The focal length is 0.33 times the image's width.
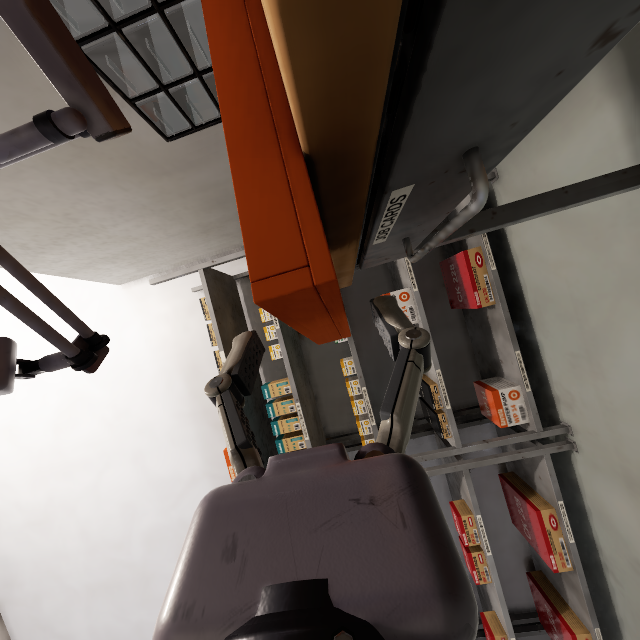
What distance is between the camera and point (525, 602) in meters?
1.559

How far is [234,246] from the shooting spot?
5.620ft

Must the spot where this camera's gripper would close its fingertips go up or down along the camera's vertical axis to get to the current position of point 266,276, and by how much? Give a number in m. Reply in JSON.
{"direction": "up", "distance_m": 0.025}

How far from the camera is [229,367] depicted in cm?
11.1

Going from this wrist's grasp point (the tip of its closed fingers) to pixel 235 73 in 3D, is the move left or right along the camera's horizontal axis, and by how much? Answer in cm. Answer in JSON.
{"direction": "left", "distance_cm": 4.0}

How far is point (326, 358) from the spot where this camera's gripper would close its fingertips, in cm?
158.2

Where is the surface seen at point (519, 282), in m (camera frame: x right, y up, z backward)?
(0.998, 0.188, -1.200)

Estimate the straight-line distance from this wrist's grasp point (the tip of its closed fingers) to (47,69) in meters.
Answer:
0.326

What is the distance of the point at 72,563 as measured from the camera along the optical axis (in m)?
1.915

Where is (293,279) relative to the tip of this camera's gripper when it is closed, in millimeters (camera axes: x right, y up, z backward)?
(-8, 24, 36)

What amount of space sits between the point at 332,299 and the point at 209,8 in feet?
0.602

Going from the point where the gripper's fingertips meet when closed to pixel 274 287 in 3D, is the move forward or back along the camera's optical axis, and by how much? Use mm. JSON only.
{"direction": "back", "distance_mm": 36}

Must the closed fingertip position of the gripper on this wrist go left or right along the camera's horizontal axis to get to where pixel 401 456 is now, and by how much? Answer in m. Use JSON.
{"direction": "right", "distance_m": 0.020}

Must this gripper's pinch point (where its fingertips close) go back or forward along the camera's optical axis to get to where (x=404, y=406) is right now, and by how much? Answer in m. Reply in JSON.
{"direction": "back", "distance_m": 0.057}

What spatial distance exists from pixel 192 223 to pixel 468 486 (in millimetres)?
1953

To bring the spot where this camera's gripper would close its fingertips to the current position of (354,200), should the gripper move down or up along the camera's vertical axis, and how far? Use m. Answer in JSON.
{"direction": "up", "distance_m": 0.086}

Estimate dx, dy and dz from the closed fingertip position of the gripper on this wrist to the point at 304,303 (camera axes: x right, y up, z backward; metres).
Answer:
(-0.004, 0.016, 0.022)

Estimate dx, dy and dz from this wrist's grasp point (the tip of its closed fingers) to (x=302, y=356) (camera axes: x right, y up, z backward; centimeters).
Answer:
(-11.6, -24.0, -150.0)

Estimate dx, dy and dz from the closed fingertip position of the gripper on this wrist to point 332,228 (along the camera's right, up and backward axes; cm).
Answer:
(1.3, 8.2, -6.4)
